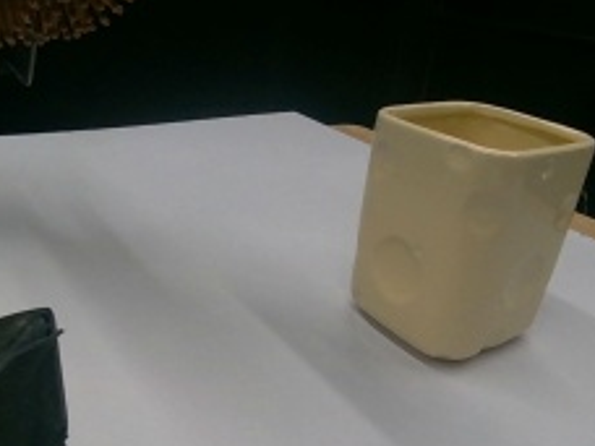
| the cup at (476, 176) span across | 10 cm |
| distance from camera to the cup at (476, 176) | 23 cm |
